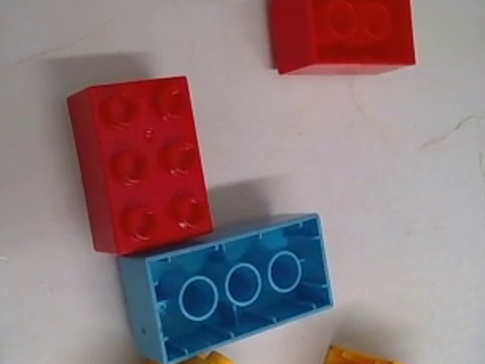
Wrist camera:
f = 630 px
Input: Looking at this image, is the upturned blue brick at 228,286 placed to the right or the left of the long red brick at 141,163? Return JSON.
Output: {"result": "right"}
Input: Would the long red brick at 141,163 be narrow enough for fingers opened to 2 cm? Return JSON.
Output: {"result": false}
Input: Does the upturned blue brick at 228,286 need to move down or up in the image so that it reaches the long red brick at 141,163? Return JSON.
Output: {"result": "up"}
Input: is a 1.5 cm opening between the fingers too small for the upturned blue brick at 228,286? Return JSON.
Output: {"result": true}
